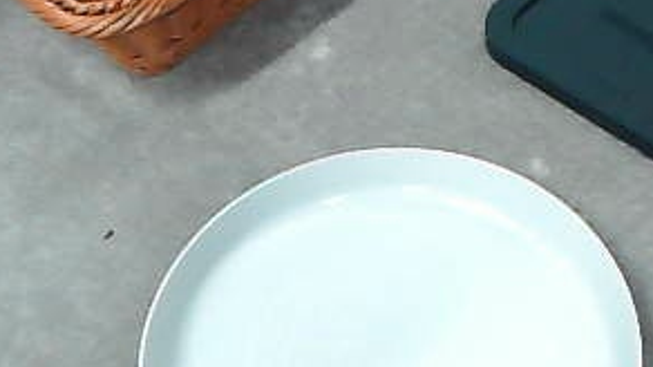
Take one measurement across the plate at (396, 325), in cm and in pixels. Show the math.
Physical size ≈ 18.5 cm
Edge pixels: (139, 365), (640, 365)
Apparent size = 640 − 139 = 501 px
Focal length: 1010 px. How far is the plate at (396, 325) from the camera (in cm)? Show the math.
Distance = focal length × physical size ÷ apparent size = 1010 × 18.5 ÷ 501 = 37.3 cm
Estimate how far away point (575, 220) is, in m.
0.392
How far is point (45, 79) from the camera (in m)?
0.505
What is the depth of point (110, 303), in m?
0.425
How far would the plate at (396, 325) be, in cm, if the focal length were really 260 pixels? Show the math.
Distance = focal length × physical size ÷ apparent size = 260 × 18.5 ÷ 501 = 9.6 cm
